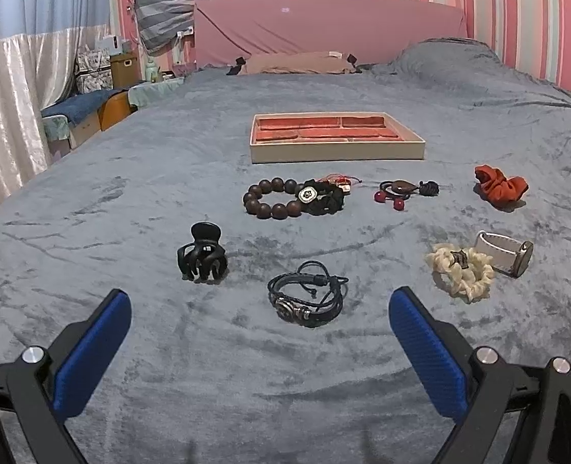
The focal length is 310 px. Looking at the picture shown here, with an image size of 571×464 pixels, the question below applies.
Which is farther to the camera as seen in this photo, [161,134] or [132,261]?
[161,134]

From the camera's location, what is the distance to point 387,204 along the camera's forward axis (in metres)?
0.416

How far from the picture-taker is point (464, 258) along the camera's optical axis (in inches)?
11.69

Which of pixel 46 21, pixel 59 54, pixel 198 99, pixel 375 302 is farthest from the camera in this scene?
pixel 59 54

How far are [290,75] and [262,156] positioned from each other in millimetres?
1159

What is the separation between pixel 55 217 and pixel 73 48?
196.7 centimetres

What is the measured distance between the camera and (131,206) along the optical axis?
0.421 metres

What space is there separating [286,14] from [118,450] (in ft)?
7.417

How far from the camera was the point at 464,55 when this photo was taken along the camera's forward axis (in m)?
1.442

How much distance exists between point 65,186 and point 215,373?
48.2cm

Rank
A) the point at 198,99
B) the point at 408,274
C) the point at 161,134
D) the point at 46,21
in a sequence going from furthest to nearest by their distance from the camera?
the point at 46,21 → the point at 198,99 → the point at 161,134 → the point at 408,274

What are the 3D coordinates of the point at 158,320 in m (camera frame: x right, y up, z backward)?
(-0.110, -0.081, -0.254)

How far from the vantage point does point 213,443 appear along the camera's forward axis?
0.169 m

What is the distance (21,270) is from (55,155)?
65.33 inches

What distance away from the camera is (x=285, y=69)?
5.346ft

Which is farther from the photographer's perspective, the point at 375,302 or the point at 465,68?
the point at 465,68

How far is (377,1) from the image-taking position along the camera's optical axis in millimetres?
1672

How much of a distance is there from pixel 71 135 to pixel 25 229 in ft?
4.839

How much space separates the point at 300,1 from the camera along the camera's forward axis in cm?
169.7

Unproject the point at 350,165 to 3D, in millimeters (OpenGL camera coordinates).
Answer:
(116, 115, -534)

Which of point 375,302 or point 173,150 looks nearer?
point 375,302

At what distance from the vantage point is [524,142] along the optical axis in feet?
1.983

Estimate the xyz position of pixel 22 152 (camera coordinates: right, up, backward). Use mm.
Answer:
(-1339, 366, -1144)
